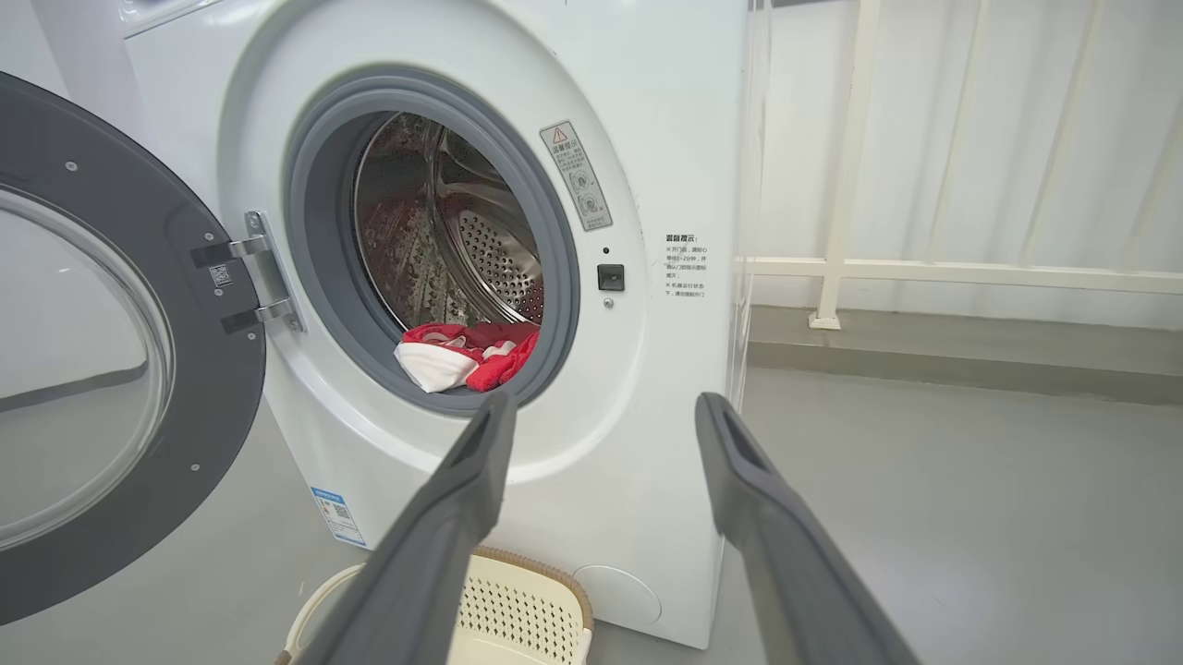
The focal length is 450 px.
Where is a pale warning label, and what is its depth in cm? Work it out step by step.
Position in the image: (565, 146)
Edge pixels: (554, 125), (601, 227)
Size in the image = sqrt((601 - 554)^2 + (227 - 125)^2) = 112 px
Actual size: about 7.8 cm
Depth = focal length * actual size / size in the image = 450 * 7.8 / 112 = 31.3 cm
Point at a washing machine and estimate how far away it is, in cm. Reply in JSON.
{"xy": [432, 218], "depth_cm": 73.4}
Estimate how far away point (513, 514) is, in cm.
48.5
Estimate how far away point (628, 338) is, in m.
0.368
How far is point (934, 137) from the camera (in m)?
0.821
